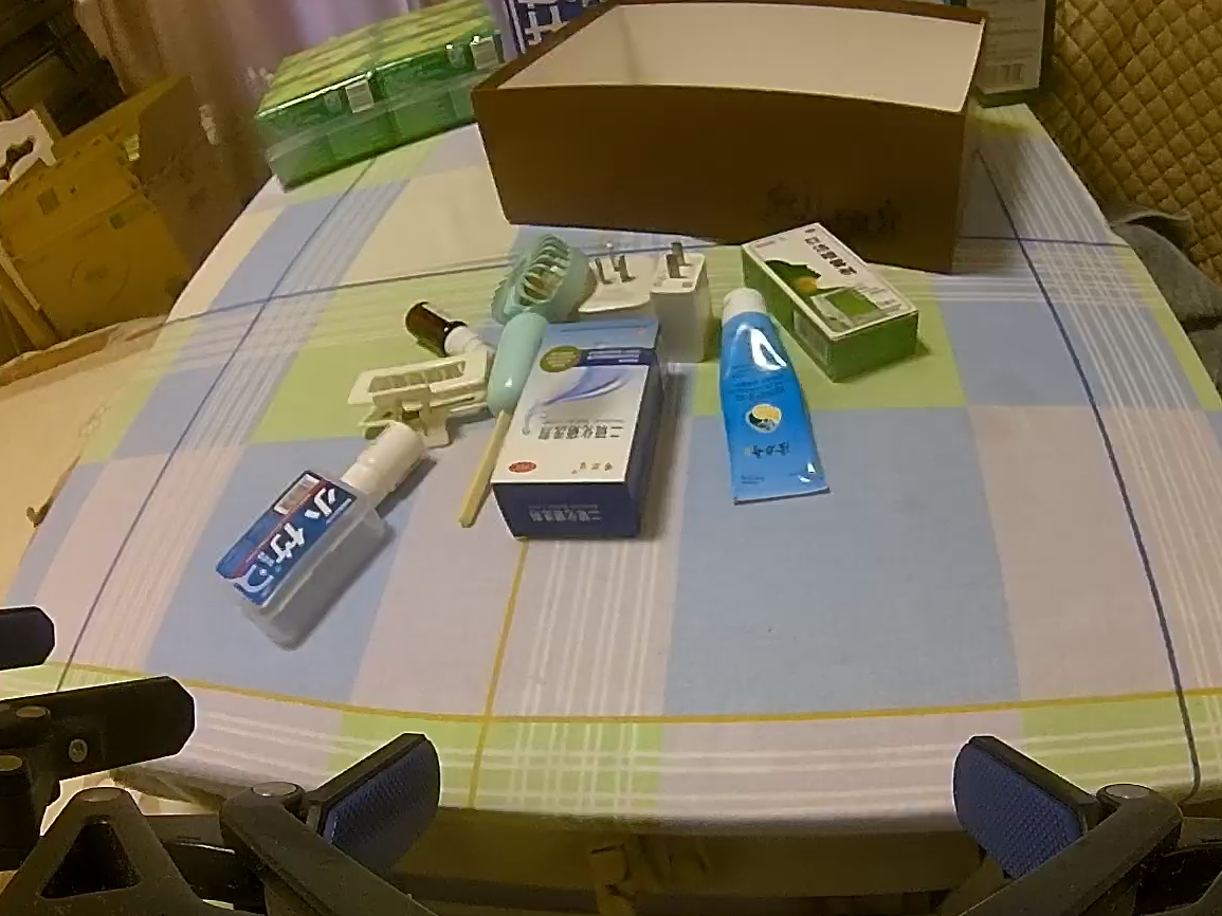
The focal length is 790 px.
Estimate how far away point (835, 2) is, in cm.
54.4
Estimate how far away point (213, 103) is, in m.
1.449
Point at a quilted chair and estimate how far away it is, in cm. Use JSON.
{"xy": [1162, 32], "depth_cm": 64.5}
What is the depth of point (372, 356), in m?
0.492
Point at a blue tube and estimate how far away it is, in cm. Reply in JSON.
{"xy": [763, 400], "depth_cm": 40.8}
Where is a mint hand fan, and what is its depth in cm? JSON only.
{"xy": [531, 297], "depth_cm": 43.7}
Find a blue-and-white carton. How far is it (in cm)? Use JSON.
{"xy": [583, 440], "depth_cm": 36.0}
